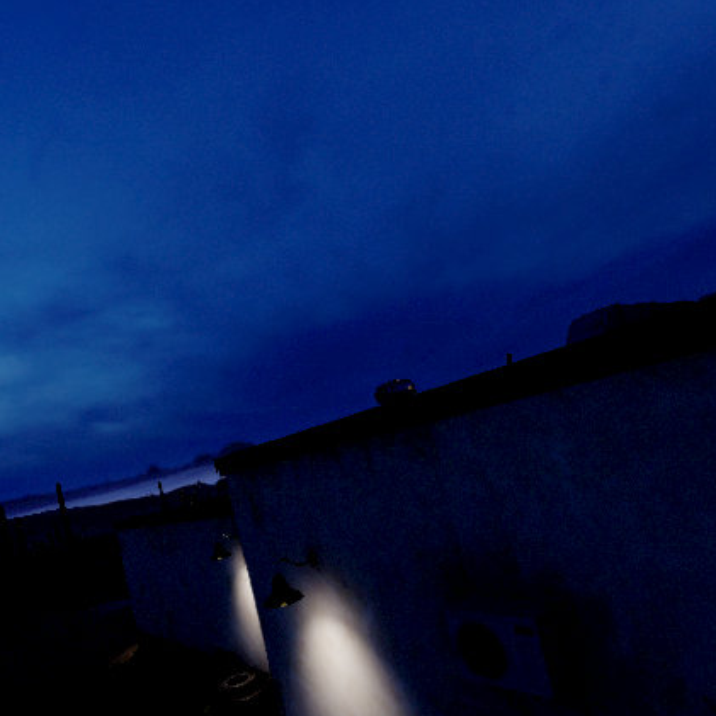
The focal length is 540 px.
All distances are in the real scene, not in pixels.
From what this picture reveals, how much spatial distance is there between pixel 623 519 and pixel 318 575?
3.51 metres

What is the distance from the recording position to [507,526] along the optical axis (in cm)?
422

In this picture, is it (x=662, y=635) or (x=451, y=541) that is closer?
(x=662, y=635)

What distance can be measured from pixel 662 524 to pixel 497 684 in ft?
5.36

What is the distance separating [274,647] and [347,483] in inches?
119

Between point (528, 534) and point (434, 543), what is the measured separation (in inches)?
36.5

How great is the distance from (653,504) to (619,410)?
61 centimetres

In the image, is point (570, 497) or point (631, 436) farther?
point (570, 497)

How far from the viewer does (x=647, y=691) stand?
354 cm

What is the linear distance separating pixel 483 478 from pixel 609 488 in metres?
0.94

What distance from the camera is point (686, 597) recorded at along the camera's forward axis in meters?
3.38

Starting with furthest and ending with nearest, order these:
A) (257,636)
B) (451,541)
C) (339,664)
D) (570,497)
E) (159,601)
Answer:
1. (159,601)
2. (257,636)
3. (339,664)
4. (451,541)
5. (570,497)

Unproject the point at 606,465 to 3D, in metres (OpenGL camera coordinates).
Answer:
(1.60, -0.72, -3.68)

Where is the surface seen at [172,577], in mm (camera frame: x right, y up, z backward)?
(-4793, -5694, -13100)

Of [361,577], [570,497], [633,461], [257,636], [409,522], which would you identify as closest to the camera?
[633,461]

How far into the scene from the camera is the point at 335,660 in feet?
19.3

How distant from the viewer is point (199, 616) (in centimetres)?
1211

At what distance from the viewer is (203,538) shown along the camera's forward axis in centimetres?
1160

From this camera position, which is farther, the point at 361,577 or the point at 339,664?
the point at 339,664

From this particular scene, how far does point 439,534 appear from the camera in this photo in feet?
15.4

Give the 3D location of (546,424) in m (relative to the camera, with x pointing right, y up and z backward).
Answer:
(1.31, -0.49, -3.96)

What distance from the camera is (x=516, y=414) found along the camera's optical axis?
13.5ft

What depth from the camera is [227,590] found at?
10992mm
